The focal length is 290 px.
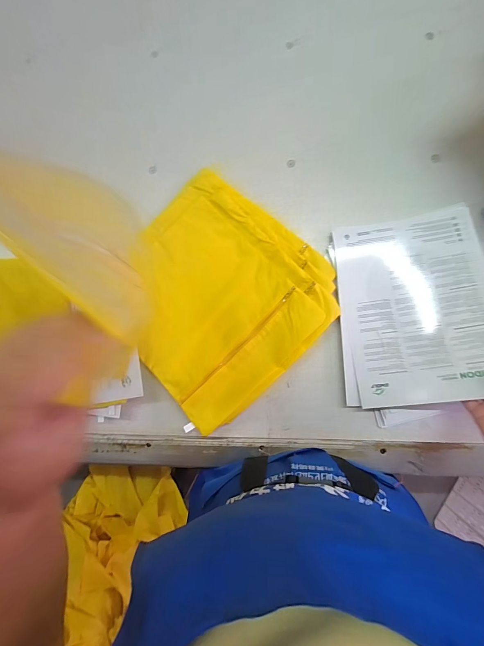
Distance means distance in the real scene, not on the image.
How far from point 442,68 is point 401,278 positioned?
15.49 inches

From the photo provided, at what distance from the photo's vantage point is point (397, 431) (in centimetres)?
46.0

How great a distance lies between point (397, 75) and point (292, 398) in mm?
598

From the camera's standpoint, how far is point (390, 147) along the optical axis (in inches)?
20.22

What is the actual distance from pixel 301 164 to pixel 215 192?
0.535ft

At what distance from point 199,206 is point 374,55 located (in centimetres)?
42.3

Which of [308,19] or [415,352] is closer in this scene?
[415,352]

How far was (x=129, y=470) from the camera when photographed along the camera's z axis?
0.897 meters

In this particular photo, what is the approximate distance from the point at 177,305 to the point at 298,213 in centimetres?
25.7

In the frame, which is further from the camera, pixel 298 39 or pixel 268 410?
pixel 298 39

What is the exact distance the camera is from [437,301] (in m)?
0.448

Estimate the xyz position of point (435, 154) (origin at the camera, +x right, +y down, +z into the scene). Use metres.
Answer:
(0.328, -0.286, 0.500)

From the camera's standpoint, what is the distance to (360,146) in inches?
20.45

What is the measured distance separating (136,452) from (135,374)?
0.132m

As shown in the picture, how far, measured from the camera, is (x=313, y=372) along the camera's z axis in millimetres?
476

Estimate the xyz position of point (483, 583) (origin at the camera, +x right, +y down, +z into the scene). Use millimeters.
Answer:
(135, 145, 165)

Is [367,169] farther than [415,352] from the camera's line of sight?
Yes

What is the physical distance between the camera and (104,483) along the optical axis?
877 millimetres

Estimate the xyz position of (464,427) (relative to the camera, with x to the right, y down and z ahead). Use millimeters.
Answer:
(336, 158, 444)

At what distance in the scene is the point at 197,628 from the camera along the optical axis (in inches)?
5.93

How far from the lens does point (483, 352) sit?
0.407 meters
